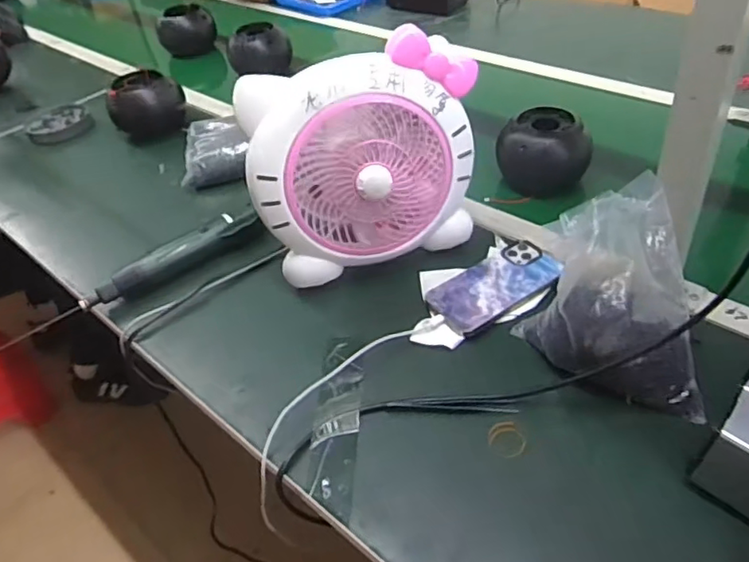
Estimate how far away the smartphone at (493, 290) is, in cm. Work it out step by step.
Edges: (443, 320), (551, 256)
Real size parallel to the image plane ≈ 14.7 cm
Size in pixels = √((551 − 443)² + (320 − 256)²) = 126 px
Focal length ≈ 590 px
Distance = focal length × real size / size in pixels = 590 × 14.7 / 126 = 68.8 cm
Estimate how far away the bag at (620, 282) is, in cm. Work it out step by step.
Edges: (649, 171), (649, 408)
Real size parallel to the image plane ≈ 23.2 cm
Size in pixels = 408 − 171 = 237 px
Distance = focal length × real size / size in pixels = 590 × 23.2 / 237 = 57.8 cm
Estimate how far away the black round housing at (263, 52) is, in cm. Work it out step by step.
Edges: (226, 49), (293, 49)
Real size parallel to the image plane ≈ 13.7 cm
Size in pixels = 293 − 226 = 67 px
Distance = focal length × real size / size in pixels = 590 × 13.7 / 67 = 120.6 cm
